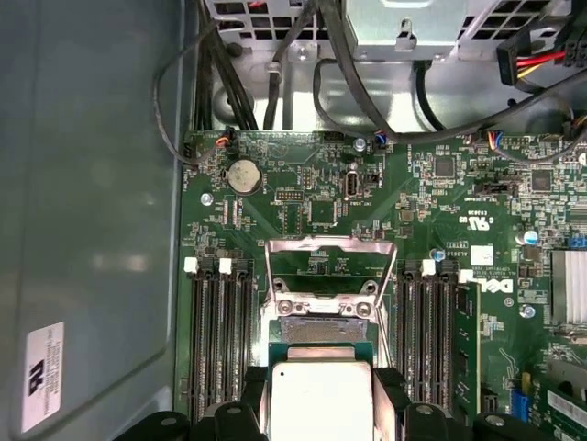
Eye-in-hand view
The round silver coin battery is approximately 0.022 meters in width.
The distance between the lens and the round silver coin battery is 0.221 meters.
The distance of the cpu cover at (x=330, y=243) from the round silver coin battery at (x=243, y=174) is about 0.068 meters.
